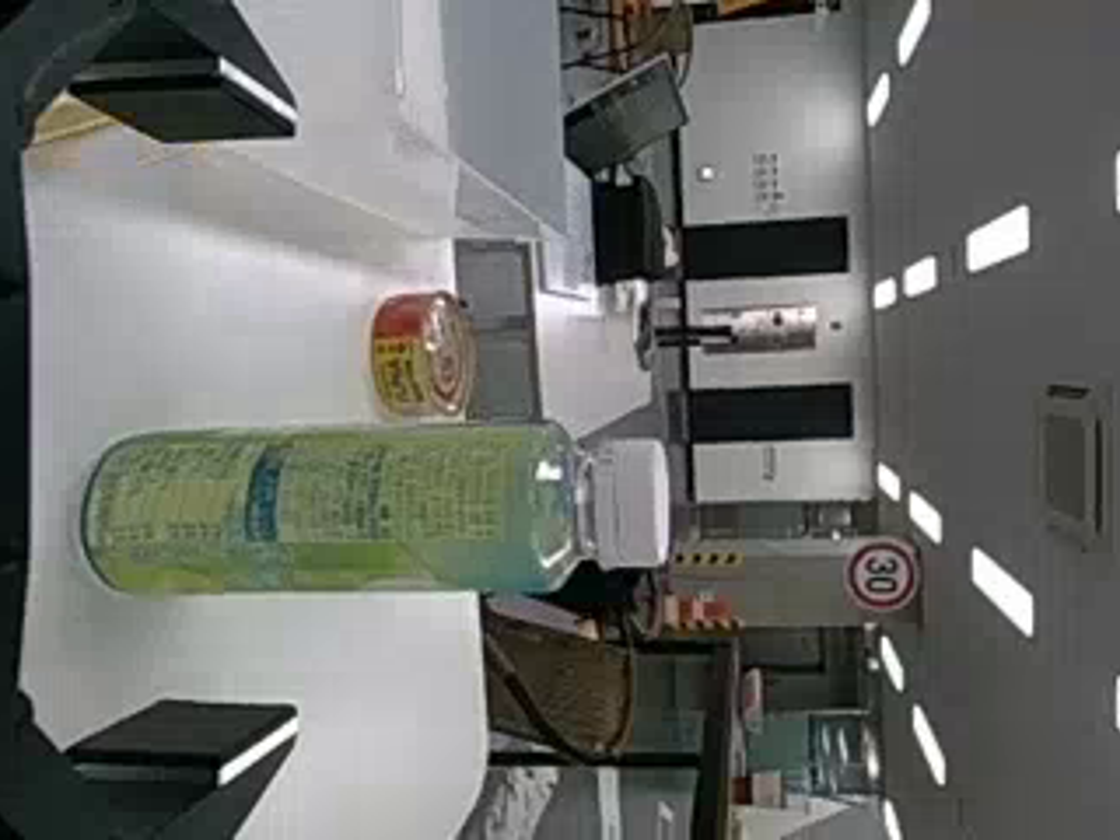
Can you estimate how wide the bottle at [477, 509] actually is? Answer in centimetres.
4.8 cm
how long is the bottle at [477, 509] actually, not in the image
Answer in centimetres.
18.1 cm
